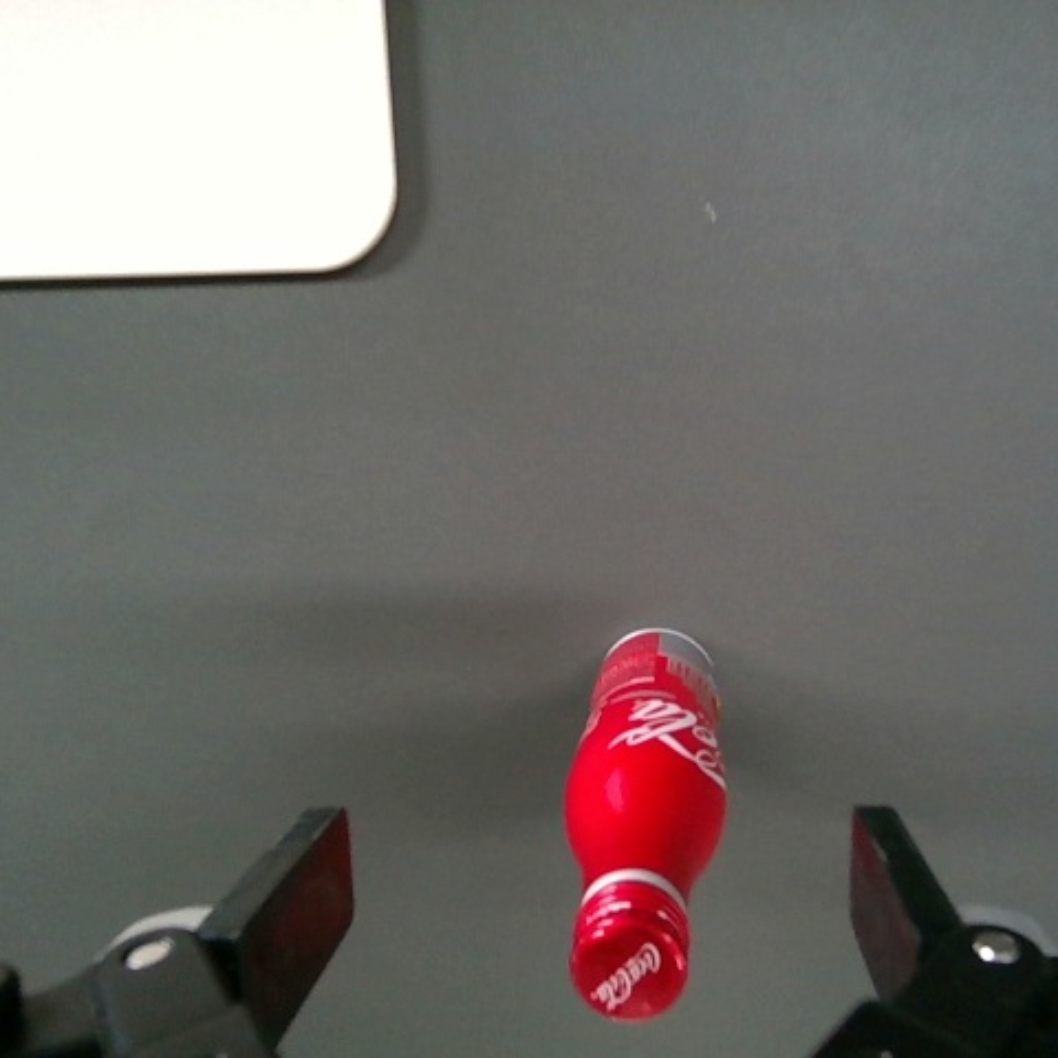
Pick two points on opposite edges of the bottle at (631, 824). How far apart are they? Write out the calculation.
Physical size ≈ 4.6 cm
Edge pixels: (567, 824), (721, 824)
Size in pixels = 721 − 567 = 154 px
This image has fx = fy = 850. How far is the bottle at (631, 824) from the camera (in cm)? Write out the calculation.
Depth = focal length × physical size / size in pixels = 850 × 4.6 / 154 = 25.4 cm
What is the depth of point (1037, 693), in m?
0.37
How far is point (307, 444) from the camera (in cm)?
36.1
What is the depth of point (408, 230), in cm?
34.4
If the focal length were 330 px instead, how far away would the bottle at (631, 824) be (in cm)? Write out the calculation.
Depth = focal length × physical size / size in pixels = 330 × 4.6 / 154 = 9.9 cm
